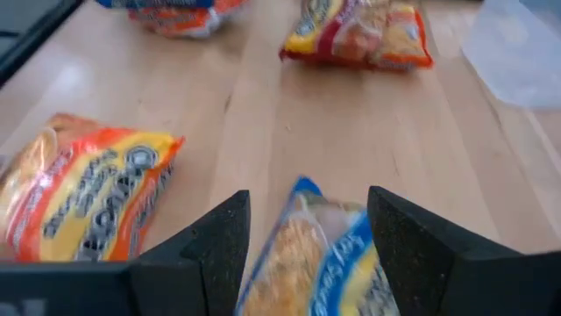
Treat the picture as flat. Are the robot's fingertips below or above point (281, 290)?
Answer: above
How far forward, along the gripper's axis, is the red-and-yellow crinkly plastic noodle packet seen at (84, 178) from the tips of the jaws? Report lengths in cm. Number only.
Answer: 6.9
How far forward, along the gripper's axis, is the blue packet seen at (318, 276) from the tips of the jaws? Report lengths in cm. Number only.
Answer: 3.6
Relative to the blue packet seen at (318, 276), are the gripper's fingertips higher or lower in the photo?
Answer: higher
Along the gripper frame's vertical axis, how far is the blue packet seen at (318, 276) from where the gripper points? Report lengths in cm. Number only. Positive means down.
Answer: 6.7
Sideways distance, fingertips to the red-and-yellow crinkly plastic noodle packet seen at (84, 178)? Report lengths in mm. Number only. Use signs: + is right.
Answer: -136
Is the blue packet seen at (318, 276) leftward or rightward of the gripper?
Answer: right
